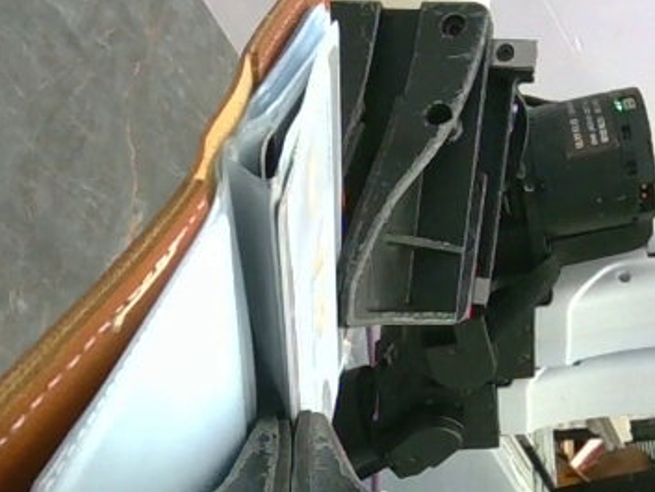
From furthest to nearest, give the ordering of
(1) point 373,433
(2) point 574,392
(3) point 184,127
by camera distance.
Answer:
(3) point 184,127, (1) point 373,433, (2) point 574,392

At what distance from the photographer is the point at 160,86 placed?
0.533m

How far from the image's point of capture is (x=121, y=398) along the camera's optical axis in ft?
0.309

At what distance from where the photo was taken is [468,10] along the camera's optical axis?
262 millimetres

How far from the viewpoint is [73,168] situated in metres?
0.427

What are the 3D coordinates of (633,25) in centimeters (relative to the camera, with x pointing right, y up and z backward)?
(23.5, 16.8, -64.1)

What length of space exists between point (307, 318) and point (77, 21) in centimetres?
38.5

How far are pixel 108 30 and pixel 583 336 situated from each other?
13.09 inches

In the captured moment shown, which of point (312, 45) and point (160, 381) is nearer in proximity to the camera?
point (160, 381)

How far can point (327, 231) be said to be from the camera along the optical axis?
0.173 m

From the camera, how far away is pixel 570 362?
16.05 inches

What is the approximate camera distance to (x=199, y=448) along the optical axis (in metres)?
0.114

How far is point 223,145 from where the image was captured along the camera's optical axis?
130 mm

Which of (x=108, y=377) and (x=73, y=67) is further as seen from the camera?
(x=73, y=67)

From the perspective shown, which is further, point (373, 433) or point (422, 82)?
point (373, 433)

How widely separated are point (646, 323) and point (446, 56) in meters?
0.202

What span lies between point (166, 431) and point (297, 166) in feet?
0.185

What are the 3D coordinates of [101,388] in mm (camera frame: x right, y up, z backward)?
(-27, -17, -93)

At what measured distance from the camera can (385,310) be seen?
0.230m

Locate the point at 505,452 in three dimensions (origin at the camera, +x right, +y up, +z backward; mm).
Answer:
(201, -233, -894)

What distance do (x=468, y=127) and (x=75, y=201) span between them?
23.6cm

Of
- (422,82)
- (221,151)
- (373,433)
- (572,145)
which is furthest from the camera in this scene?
(373,433)

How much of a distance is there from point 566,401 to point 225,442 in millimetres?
339
